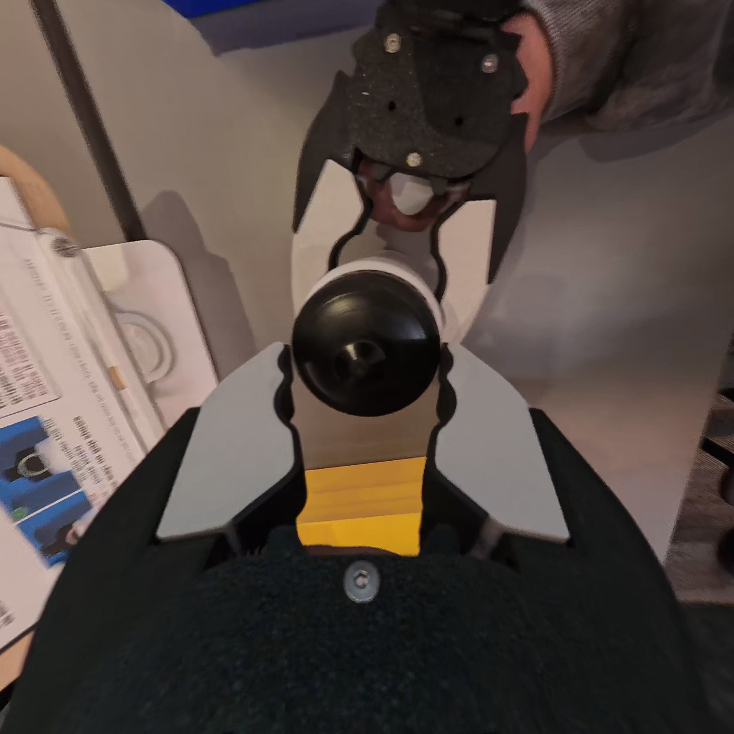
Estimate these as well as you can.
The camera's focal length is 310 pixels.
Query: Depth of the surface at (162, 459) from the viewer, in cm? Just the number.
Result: 7.4
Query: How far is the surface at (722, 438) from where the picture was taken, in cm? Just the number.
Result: 107.5
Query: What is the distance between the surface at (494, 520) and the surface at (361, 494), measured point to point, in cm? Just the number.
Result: 31.0
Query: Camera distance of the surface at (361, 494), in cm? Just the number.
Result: 34.9
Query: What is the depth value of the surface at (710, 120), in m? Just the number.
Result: 0.243
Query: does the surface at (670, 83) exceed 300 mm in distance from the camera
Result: No
